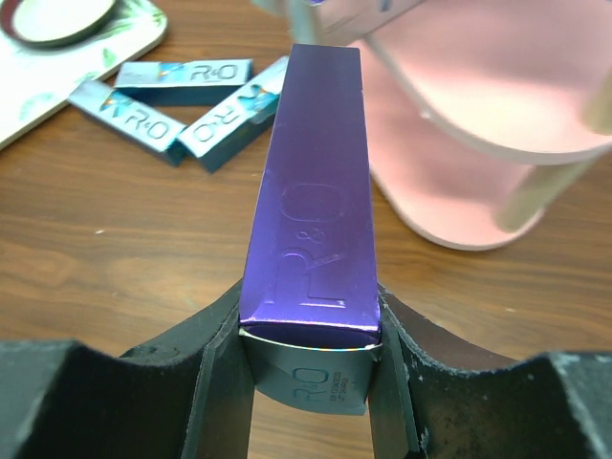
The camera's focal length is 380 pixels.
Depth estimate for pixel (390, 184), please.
approx. 0.434 m
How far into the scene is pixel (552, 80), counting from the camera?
approx. 0.267 m
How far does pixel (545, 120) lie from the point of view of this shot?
approx. 0.255 m
